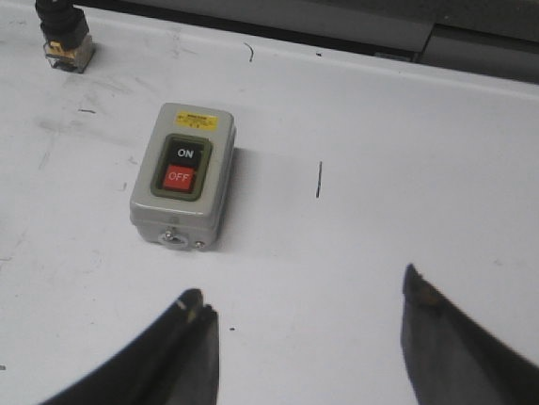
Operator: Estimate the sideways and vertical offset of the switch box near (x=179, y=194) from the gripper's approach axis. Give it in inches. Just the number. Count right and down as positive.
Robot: (-3.3, 1.5)
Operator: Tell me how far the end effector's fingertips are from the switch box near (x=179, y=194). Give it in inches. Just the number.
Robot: 8.3
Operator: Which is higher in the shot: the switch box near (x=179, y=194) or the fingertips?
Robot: the switch box near (x=179, y=194)
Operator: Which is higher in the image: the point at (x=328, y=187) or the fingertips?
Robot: the point at (x=328, y=187)
